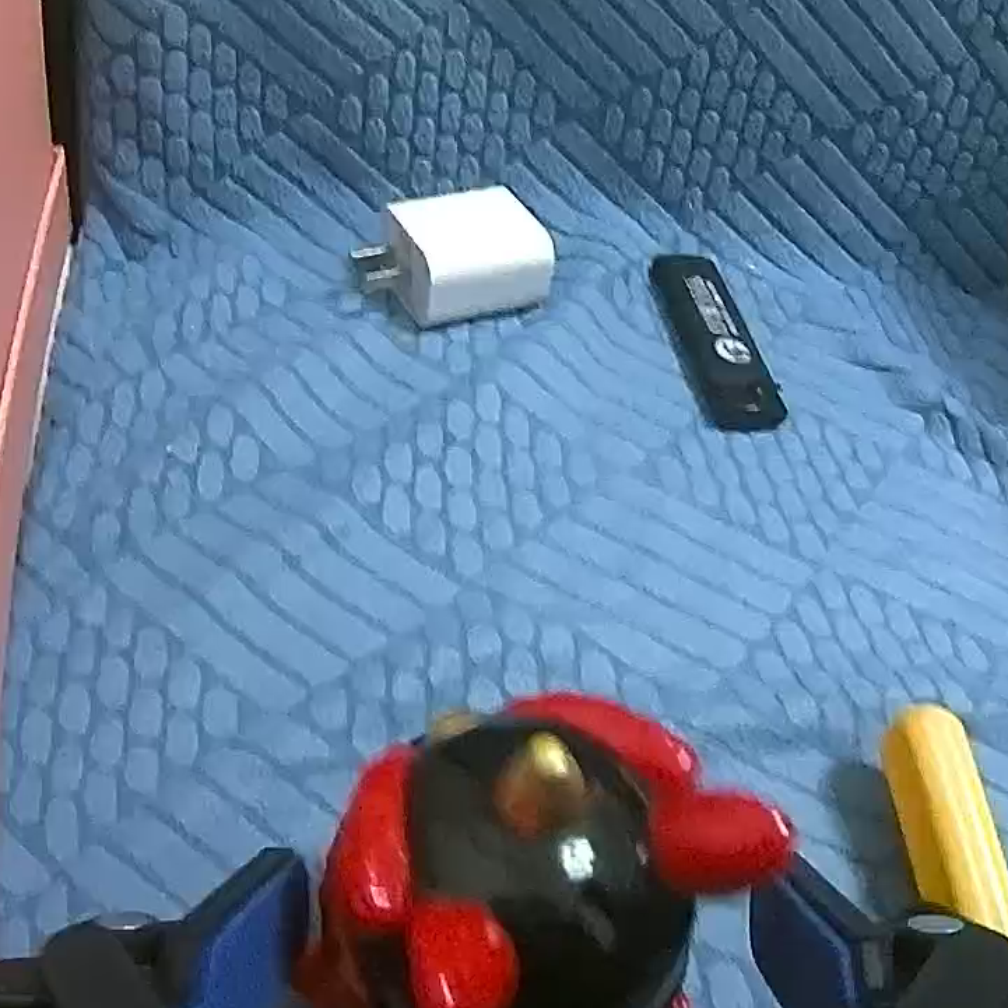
**To drop the blue cloth at pixel 789,17 out of the shot soonest, which way should the camera pan, right or left?**
left

**Is the claim 'the blue cloth at pixel 789,17 is not on the right side of the photo' correct?**
no

